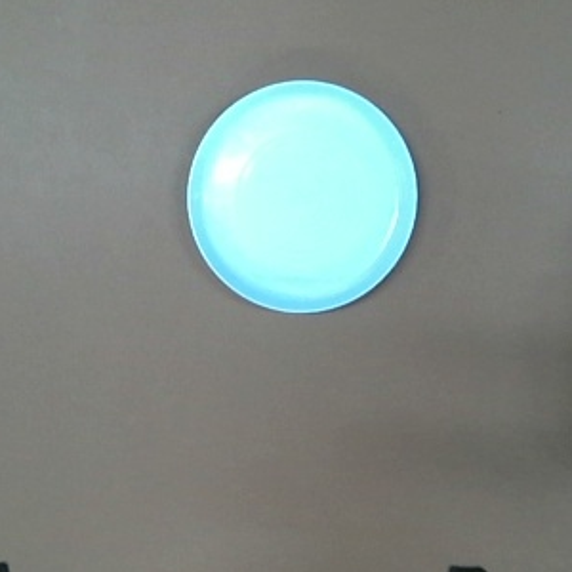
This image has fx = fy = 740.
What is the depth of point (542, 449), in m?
0.633
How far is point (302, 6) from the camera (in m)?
0.595
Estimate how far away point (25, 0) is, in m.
0.606
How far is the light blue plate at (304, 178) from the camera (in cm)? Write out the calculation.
Physical size ≈ 18.5 cm
Edges: (302, 81), (302, 311)
Size in pixels = 311 - 81 = 230 px
Distance = focal length · physical size / size in pixels = 740 · 18.5 / 230 = 59.5 cm
